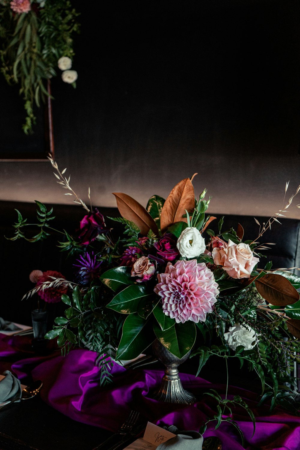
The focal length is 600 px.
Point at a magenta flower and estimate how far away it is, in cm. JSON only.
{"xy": [187, 290], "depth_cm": 105.2}
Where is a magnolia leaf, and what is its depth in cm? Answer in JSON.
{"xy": [177, 204], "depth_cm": 119.2}
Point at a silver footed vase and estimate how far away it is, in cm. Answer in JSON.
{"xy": [171, 377], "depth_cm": 120.3}
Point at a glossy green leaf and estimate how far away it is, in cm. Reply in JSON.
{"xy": [134, 337], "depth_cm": 111.6}
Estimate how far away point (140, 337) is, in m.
1.12
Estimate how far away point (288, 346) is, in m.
1.05
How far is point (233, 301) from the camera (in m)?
1.12
